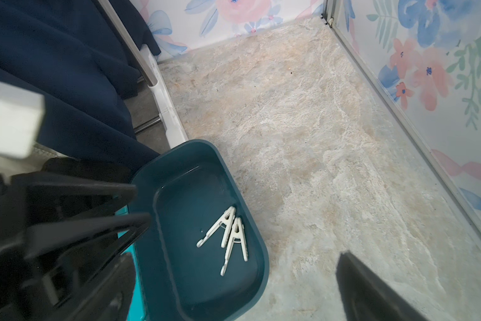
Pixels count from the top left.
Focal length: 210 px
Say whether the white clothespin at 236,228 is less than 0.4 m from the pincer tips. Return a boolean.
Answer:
true
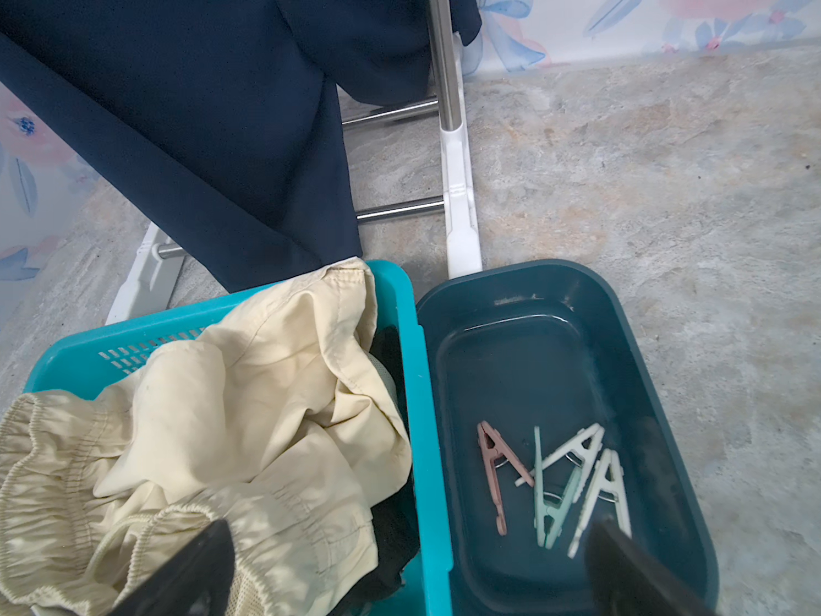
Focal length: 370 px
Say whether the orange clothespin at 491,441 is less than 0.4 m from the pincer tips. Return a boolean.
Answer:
true
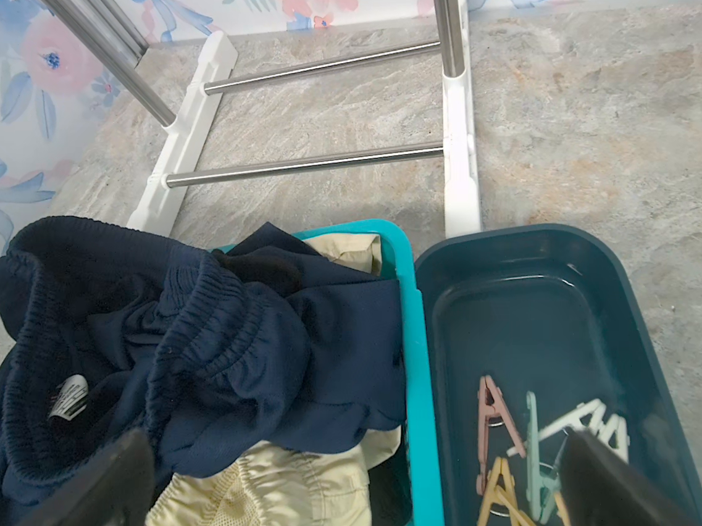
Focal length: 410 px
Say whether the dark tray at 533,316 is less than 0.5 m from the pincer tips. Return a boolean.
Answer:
true
